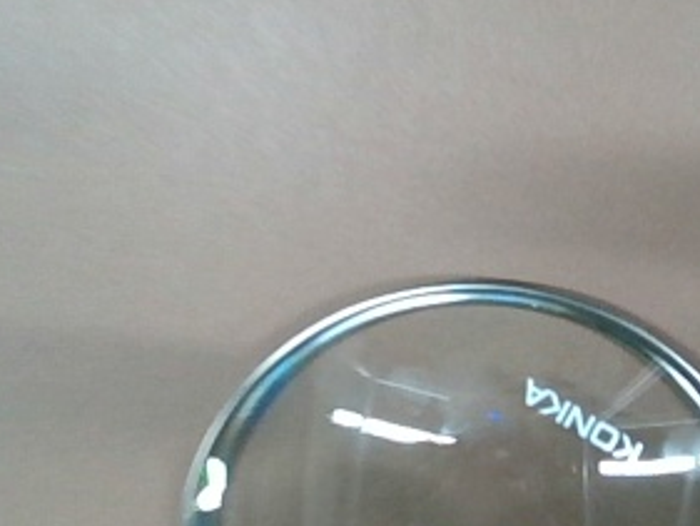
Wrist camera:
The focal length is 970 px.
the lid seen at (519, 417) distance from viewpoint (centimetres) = 27.0
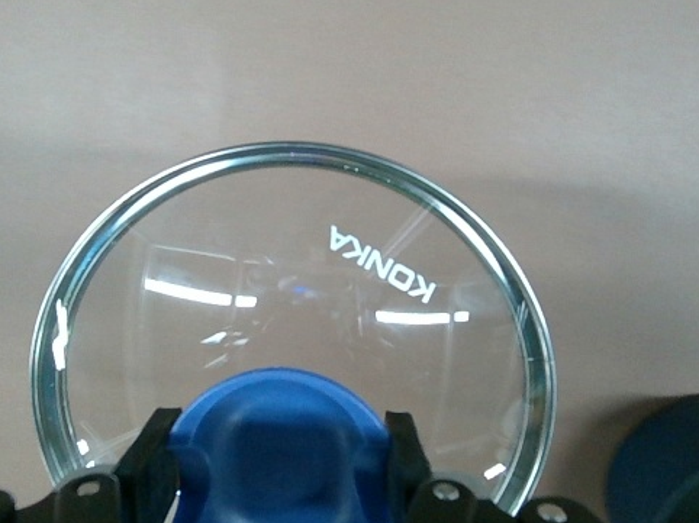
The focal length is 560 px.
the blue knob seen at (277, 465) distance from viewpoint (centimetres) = 14.7
